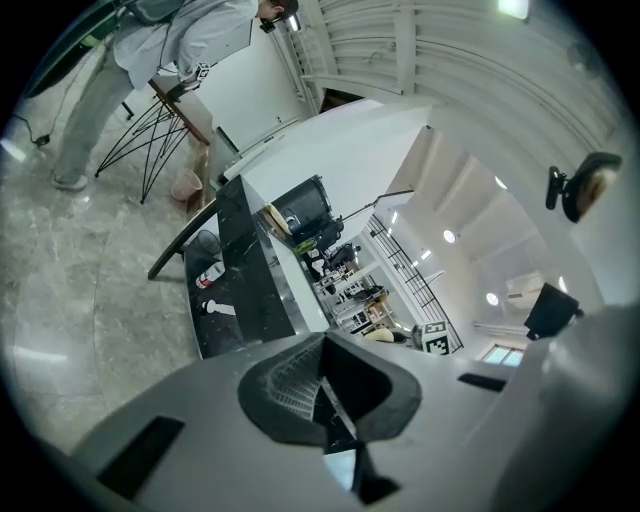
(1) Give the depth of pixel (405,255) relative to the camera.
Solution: It's roughly 559.7 cm from the lens.
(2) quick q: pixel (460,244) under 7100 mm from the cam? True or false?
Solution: true
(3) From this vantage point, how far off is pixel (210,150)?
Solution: The camera is 183.6 cm from pixel (210,150).
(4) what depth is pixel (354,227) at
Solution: Close to 415.0 cm.
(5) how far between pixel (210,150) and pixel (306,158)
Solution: Around 211.2 cm, point to point.
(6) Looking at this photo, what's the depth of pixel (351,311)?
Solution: Maybe 350.1 cm.
